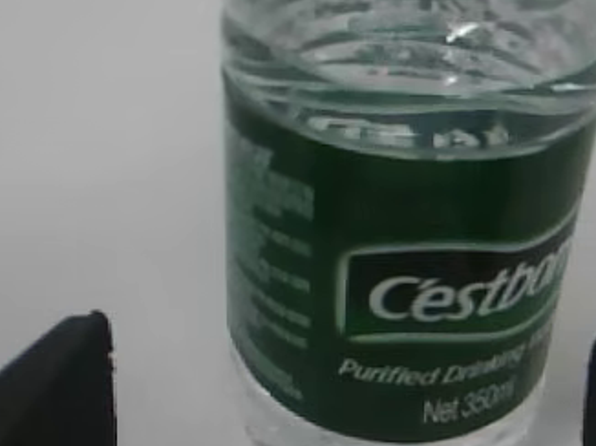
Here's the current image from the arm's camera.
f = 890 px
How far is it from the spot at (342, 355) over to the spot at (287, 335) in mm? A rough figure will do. 10
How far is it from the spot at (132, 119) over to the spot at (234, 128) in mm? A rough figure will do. 160
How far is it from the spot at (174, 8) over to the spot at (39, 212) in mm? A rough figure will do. 141
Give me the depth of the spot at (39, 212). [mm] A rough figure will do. 243
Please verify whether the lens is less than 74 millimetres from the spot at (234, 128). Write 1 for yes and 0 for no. 0
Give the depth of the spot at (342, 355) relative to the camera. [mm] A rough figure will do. 136
